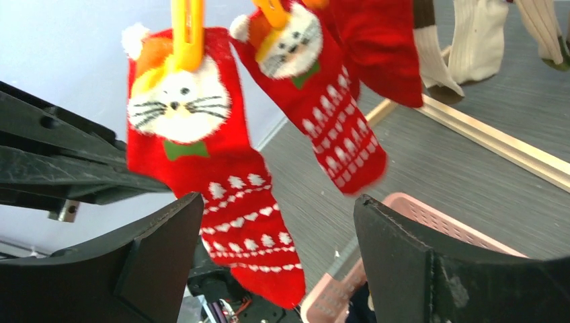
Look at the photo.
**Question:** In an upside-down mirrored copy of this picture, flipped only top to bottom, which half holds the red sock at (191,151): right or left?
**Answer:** Left.

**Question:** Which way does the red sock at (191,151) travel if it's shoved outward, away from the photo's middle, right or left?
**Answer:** Left.

